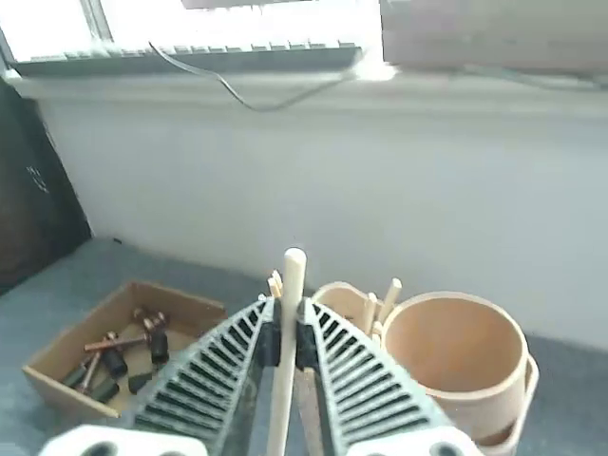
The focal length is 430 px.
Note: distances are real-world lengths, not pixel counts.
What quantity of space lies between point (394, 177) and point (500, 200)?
4.11 inches

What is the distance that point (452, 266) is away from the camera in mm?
472

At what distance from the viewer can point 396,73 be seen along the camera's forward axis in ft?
1.186

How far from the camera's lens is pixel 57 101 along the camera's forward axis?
2.012 feet

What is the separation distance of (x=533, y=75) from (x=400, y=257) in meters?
0.240

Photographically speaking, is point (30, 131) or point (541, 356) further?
point (30, 131)

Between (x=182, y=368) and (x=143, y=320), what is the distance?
0.476 metres

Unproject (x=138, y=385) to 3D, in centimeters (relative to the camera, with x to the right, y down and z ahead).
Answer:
(-18.4, 16.3, 44.6)

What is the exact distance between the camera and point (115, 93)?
51.6 centimetres

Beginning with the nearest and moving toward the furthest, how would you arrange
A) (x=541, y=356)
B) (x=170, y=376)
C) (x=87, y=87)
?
(x=170, y=376) → (x=541, y=356) → (x=87, y=87)

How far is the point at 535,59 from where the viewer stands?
1.024 ft

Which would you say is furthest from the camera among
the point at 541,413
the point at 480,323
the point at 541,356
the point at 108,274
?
the point at 108,274

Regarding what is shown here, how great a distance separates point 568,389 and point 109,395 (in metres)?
0.457

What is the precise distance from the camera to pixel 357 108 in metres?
0.391

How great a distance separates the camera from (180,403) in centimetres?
8.5

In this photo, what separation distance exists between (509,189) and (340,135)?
0.173 metres

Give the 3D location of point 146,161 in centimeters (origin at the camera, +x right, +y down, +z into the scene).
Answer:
(-23.6, -9.4, 60.0)

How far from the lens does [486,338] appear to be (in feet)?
0.831

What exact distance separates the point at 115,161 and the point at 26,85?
5.73 inches

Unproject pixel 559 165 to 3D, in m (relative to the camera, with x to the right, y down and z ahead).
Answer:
(0.211, -0.054, 0.373)

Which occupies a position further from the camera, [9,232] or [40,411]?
[9,232]

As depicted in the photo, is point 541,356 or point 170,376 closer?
point 170,376

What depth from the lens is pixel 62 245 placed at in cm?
70.8
